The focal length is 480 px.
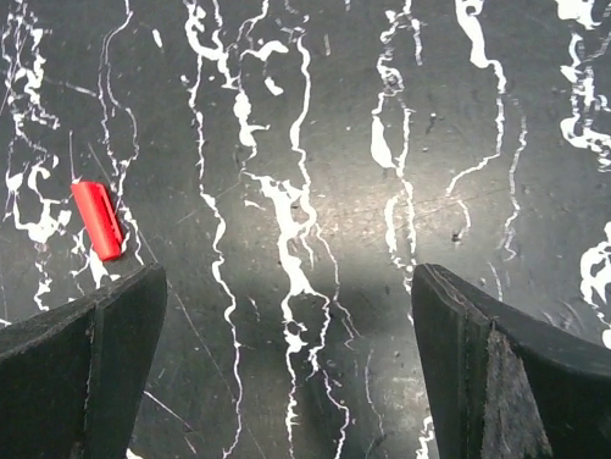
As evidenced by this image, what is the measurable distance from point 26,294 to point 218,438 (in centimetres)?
12.4

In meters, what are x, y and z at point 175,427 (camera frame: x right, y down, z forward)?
(-0.065, 0.099, 0.242)

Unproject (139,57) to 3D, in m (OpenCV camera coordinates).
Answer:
(-0.089, -0.092, 0.256)

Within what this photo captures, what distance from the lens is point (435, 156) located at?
244mm

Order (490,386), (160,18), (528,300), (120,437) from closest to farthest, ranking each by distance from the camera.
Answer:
(490,386), (120,437), (528,300), (160,18)

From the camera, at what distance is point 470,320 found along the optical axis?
9.7 centimetres

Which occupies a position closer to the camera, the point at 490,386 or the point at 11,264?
the point at 490,386

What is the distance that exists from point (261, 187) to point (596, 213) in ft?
0.560

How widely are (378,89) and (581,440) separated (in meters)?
0.213

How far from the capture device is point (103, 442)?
102mm

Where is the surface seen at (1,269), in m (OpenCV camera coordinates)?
(-0.159, 0.021, 0.253)

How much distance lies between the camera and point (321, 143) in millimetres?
248

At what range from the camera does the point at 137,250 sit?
0.249 metres

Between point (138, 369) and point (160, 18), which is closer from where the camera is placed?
point (138, 369)

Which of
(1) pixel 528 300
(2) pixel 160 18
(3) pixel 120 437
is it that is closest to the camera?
(3) pixel 120 437

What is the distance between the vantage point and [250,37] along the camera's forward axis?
0.254m

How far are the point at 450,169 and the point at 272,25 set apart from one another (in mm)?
121

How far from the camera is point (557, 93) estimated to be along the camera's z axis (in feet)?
0.796

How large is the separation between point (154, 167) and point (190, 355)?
0.323 feet

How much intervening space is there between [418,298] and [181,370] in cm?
15.1

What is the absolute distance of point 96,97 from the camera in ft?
0.840

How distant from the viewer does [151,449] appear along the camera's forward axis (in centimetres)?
24.2
